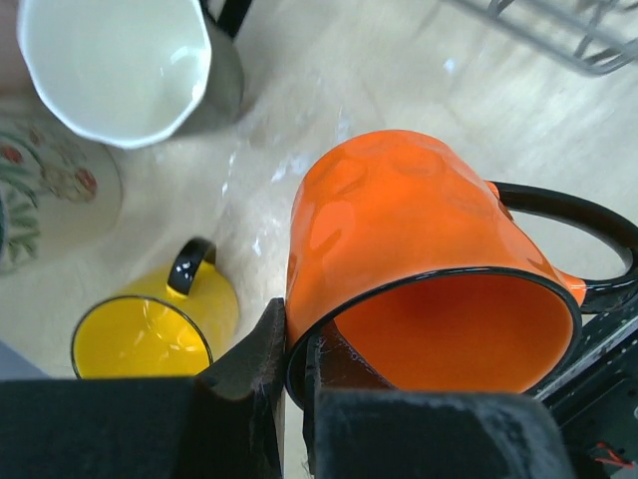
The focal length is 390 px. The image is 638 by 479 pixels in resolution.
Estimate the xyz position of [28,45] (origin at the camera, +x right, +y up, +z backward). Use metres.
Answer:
(-0.129, 0.086, -0.168)

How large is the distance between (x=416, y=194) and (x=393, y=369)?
0.241ft

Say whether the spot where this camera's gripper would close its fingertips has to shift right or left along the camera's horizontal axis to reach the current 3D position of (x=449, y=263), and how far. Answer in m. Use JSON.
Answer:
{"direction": "right", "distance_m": 0.039}

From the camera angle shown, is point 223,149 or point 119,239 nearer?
point 223,149

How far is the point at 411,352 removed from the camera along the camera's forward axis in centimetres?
15.5

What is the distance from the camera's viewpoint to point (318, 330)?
0.105m

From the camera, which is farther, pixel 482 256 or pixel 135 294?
pixel 135 294

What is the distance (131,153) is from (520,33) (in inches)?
11.41

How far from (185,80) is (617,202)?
33.1 centimetres

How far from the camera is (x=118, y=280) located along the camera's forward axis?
0.315m

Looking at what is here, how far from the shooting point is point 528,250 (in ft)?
0.349

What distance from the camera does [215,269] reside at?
30.2 cm

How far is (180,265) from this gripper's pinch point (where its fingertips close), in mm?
112

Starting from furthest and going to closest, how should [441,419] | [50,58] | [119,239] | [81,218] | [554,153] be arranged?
[119,239], [554,153], [81,218], [50,58], [441,419]

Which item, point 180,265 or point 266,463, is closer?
point 266,463

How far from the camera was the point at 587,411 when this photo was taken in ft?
1.067

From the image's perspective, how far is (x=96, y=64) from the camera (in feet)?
0.653

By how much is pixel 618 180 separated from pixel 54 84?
1.181 ft

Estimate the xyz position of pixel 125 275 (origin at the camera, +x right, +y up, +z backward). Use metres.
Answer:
(-0.162, -0.027, -0.314)

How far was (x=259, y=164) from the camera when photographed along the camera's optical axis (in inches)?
11.35

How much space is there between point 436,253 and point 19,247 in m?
0.219

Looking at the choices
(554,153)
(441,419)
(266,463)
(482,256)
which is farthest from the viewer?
(554,153)

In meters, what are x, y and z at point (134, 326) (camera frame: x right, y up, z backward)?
(-0.140, -0.062, -0.283)

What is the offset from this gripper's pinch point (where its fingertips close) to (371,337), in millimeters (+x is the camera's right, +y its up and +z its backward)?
(27, -14, -9)

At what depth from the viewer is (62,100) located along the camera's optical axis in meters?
0.176

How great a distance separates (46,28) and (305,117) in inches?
6.09

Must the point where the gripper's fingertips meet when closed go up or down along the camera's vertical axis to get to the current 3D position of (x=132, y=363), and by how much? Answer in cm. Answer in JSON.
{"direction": "down", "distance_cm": 6.0}
